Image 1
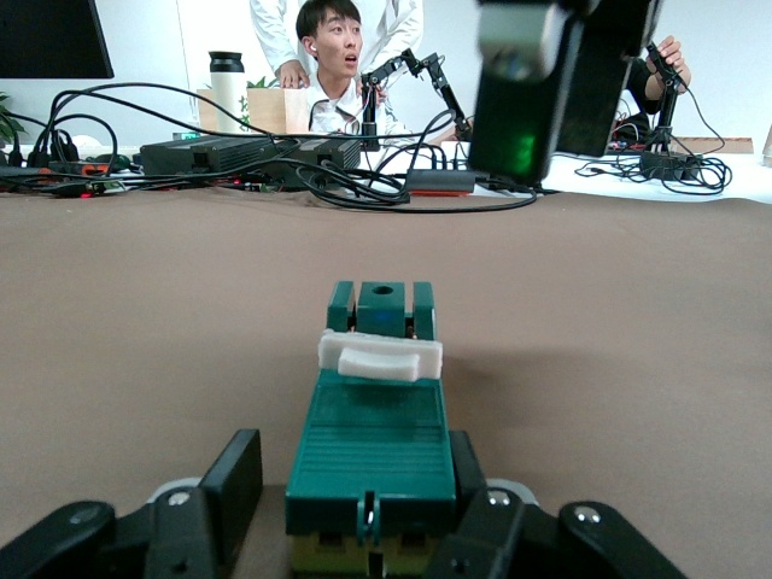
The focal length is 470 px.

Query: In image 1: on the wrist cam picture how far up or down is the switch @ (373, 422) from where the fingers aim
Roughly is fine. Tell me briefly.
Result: You need 1 in up.
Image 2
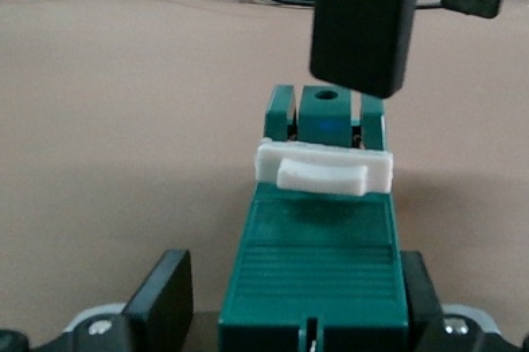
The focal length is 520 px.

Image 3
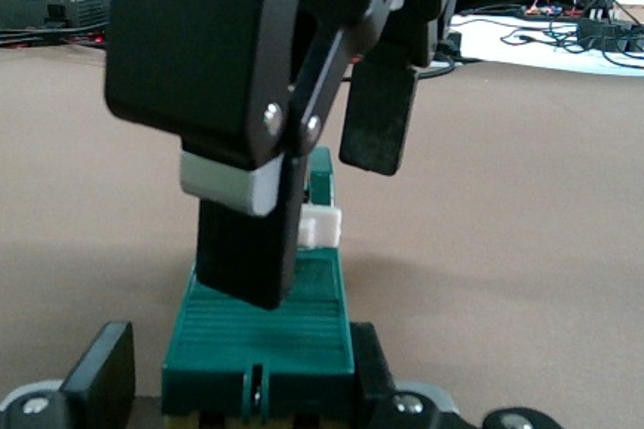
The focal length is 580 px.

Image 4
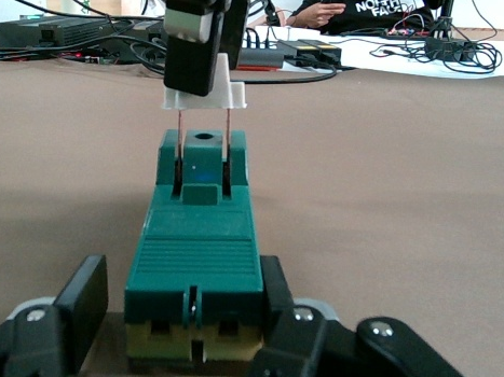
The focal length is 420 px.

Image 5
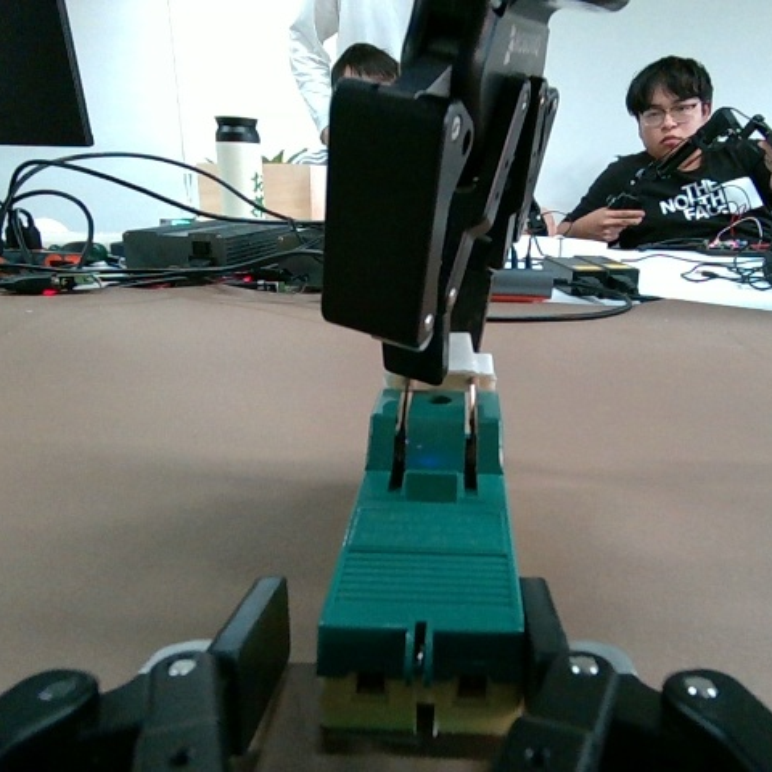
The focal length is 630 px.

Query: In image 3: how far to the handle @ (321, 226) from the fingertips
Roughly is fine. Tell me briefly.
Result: That's about 2 in.
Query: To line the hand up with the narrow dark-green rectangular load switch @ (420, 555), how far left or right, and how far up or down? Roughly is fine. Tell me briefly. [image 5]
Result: Go 0 in to the right and 1 in up.
